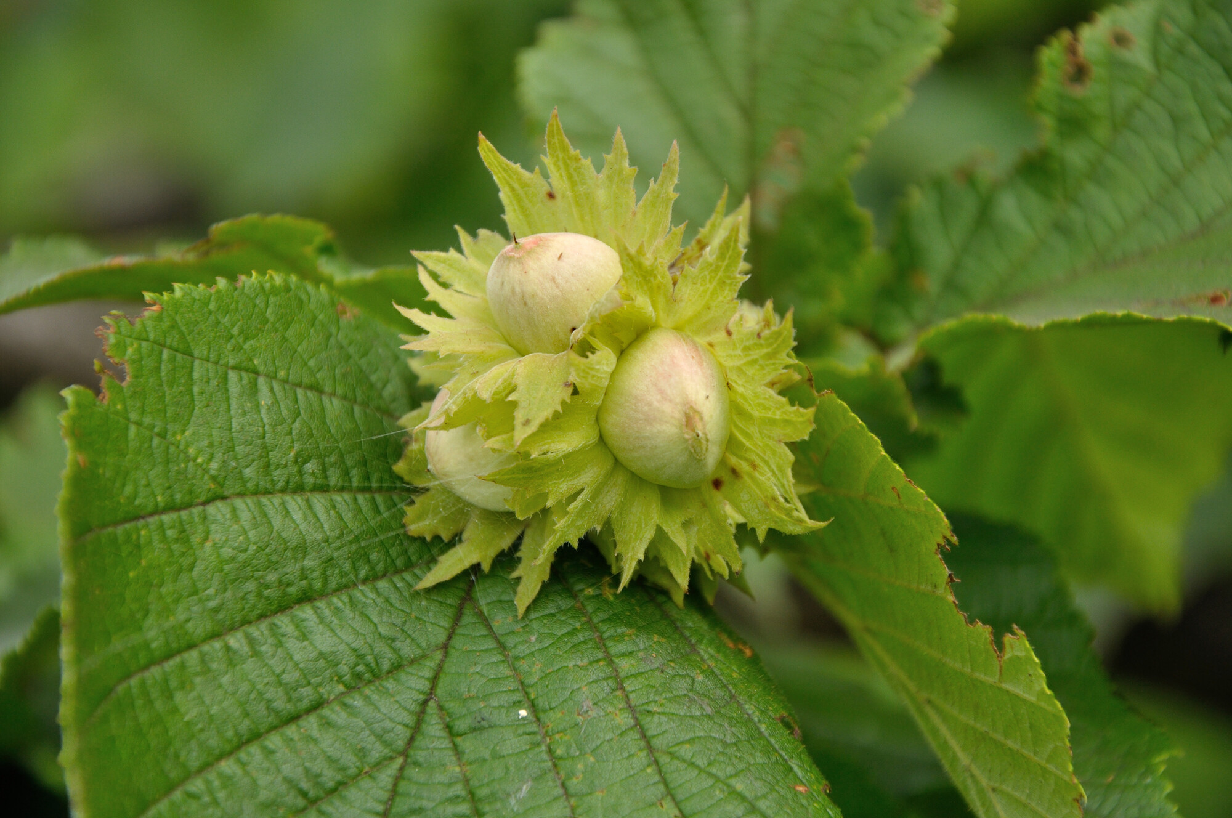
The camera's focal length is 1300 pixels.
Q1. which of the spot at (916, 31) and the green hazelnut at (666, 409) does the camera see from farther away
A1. the spot at (916, 31)

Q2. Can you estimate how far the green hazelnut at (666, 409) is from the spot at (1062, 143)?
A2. around 9.2 cm

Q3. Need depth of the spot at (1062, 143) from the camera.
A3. around 19.2 cm

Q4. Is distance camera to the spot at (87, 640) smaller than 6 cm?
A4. no

